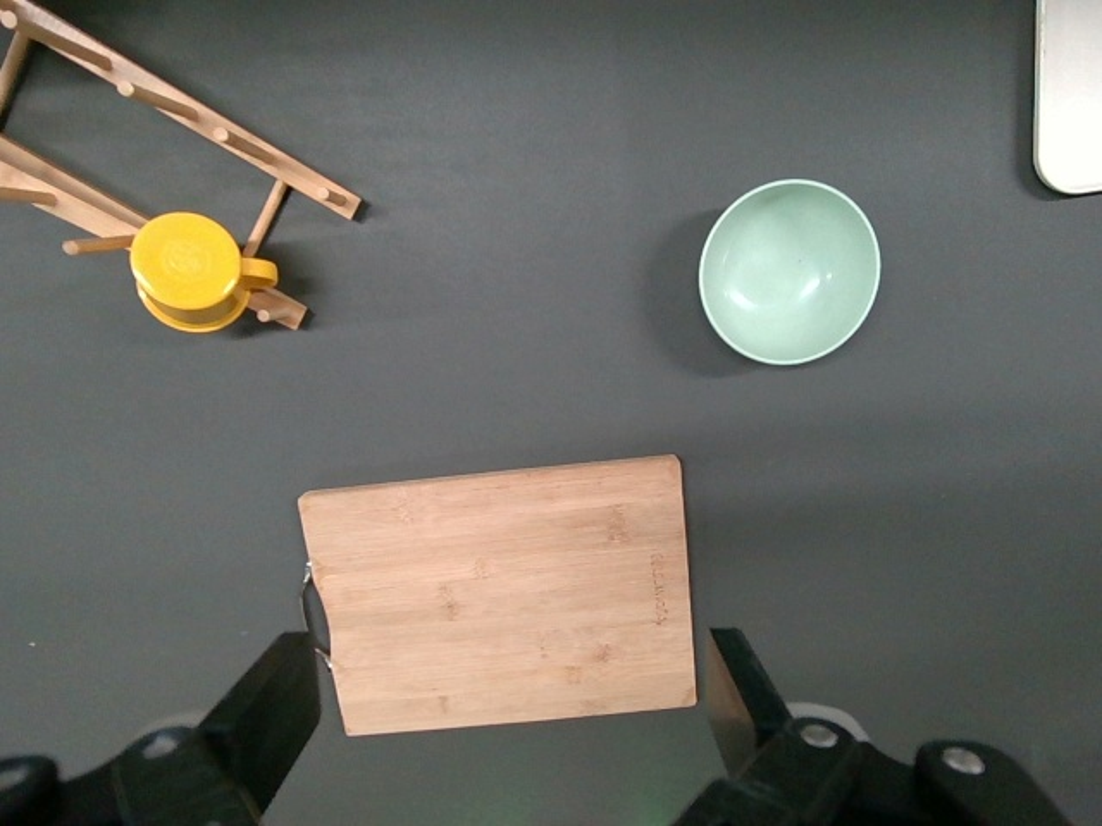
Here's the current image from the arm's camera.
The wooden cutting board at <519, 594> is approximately 12.8 in in width.
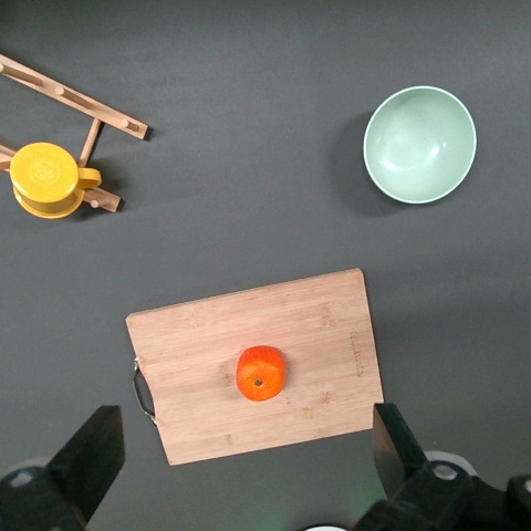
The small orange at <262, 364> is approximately 2.5 in in width.
